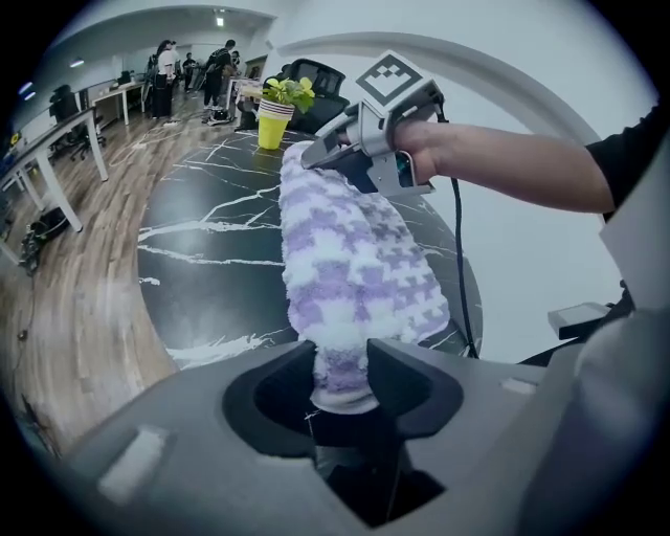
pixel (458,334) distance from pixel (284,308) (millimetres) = 293
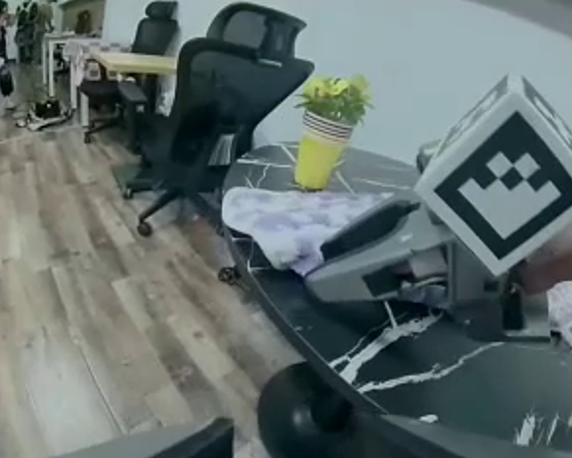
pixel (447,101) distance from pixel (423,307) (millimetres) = 1029
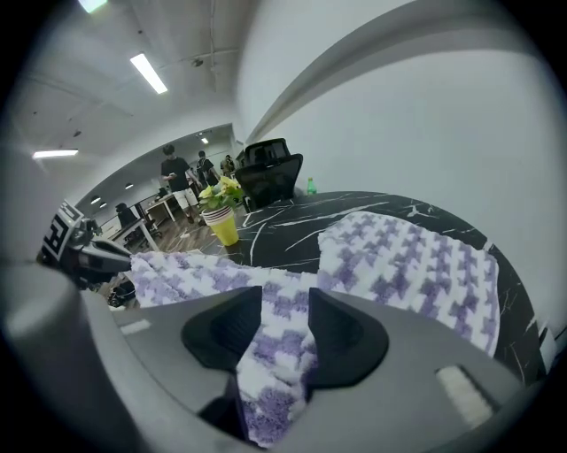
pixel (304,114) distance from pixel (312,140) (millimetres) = 261
